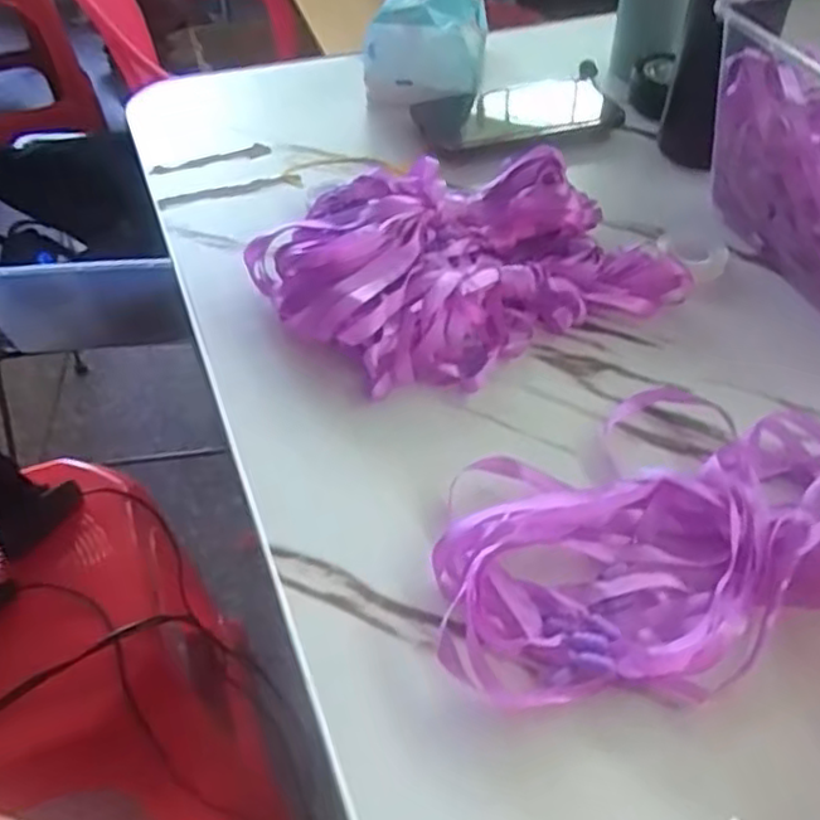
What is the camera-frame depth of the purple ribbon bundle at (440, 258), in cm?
50.1
